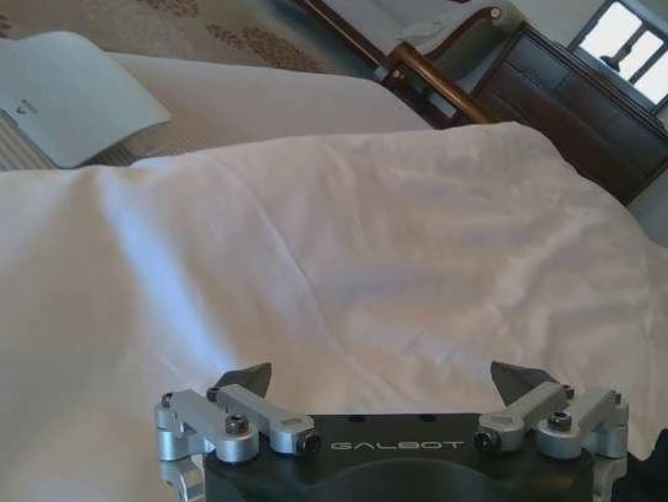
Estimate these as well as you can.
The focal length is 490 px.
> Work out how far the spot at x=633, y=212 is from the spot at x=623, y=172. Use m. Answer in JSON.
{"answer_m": 0.55}
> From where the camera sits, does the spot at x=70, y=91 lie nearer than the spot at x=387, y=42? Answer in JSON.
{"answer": true}
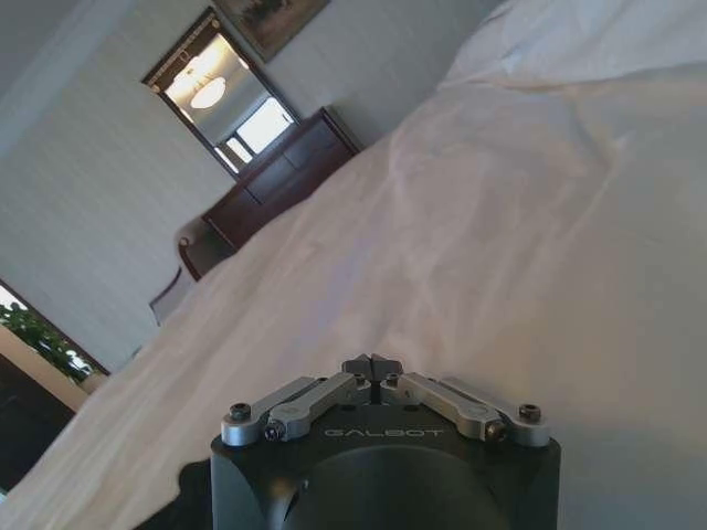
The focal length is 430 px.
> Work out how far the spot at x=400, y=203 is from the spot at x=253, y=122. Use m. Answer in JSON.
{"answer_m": 2.97}
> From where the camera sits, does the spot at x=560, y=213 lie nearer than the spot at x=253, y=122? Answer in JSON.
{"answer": true}
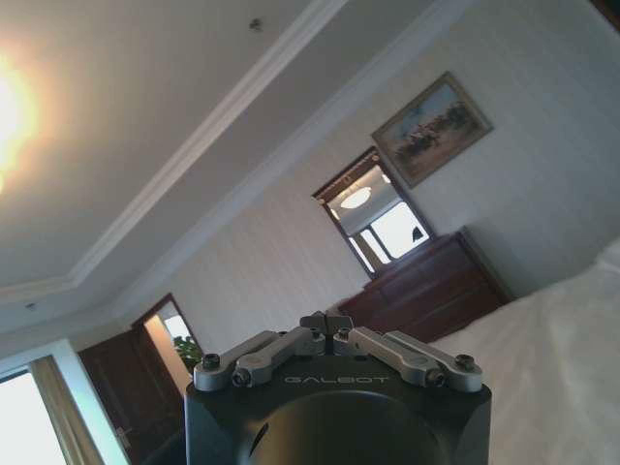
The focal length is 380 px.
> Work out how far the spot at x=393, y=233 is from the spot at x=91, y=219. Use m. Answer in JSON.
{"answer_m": 2.55}
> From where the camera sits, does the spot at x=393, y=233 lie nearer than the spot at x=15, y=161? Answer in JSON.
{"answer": false}
